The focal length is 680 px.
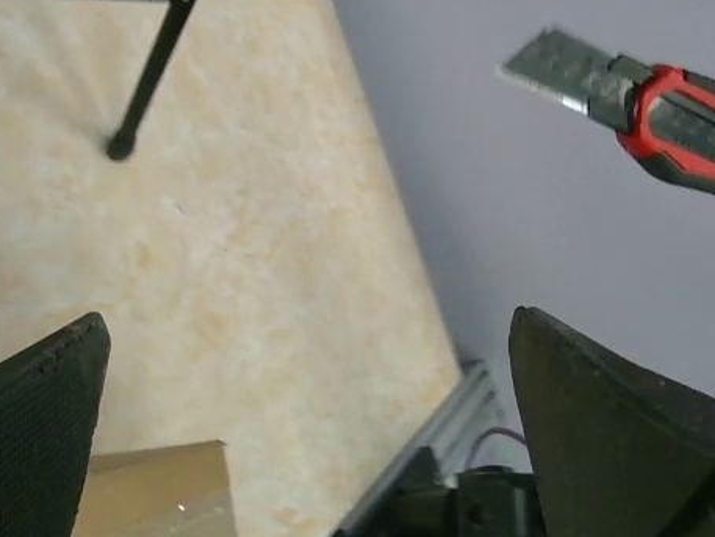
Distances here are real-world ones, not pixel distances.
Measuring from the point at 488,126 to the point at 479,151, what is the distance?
33 millimetres

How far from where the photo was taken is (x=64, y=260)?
0.423 m

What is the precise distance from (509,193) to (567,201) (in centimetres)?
6.9

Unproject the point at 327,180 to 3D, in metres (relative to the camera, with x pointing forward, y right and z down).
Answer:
(0.712, -0.032, -0.093)

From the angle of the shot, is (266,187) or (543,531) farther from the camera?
(266,187)

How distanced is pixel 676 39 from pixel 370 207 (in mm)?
367

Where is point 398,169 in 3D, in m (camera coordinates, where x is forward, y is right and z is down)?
(0.878, 0.051, -0.129)

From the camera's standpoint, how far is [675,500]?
3.43 inches

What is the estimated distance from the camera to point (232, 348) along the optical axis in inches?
21.10

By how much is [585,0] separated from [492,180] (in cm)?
22.8

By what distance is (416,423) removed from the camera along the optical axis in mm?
753

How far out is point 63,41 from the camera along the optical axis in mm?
459

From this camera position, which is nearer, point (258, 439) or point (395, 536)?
point (258, 439)

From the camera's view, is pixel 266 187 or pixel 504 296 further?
pixel 504 296

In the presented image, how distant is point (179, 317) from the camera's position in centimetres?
49.5

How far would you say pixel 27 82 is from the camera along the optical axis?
42.8 centimetres

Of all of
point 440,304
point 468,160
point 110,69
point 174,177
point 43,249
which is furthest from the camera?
point 440,304

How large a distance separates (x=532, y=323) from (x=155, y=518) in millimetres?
223

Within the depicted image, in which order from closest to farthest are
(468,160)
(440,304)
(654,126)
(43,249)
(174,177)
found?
(654,126), (43,249), (174,177), (468,160), (440,304)

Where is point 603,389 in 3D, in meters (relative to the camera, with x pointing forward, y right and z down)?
(0.106, 0.037, 0.018)

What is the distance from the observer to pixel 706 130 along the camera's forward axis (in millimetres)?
217

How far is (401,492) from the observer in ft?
2.203

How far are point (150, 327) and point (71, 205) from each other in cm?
10.1
